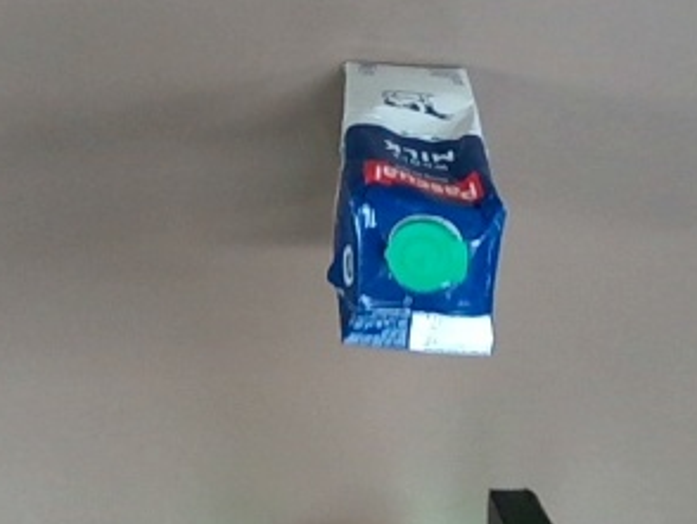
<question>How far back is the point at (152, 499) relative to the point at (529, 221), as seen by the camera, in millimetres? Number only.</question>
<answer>124</answer>
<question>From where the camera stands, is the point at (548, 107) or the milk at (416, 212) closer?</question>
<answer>milk at (416, 212)</answer>
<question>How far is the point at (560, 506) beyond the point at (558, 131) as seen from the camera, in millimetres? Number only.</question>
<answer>150</answer>
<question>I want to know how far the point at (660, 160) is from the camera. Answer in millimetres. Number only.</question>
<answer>593</answer>
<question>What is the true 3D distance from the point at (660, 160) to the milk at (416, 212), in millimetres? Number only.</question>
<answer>245</answer>
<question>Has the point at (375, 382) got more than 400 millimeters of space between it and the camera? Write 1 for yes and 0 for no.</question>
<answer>1</answer>
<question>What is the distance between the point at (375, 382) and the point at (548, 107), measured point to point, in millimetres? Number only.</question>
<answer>236</answer>
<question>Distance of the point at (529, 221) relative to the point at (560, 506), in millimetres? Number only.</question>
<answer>247</answer>
